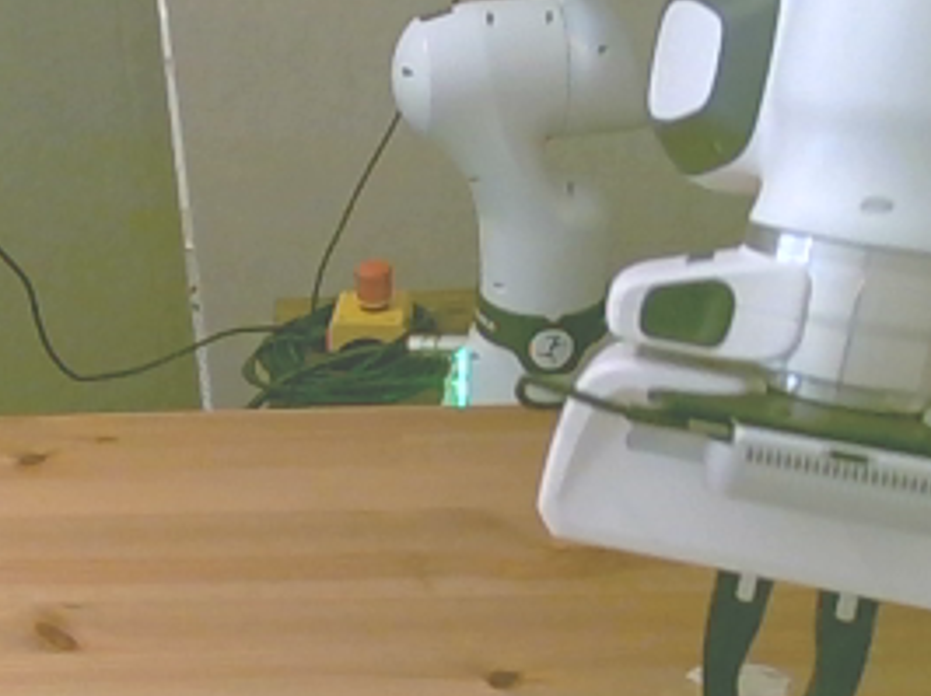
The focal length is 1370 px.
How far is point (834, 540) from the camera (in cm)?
48.9
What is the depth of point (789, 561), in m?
0.496
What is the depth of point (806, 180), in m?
0.451
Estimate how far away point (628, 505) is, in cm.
50.8
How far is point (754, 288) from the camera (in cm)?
45.9
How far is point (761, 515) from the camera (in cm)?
49.4
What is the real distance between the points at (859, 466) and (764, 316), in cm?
6.9
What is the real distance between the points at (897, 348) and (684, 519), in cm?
9.7
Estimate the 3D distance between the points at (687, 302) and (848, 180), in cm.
6.4
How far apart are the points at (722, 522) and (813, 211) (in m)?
0.116
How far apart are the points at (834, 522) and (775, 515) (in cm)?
2.0
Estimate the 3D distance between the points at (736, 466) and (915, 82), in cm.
14.0
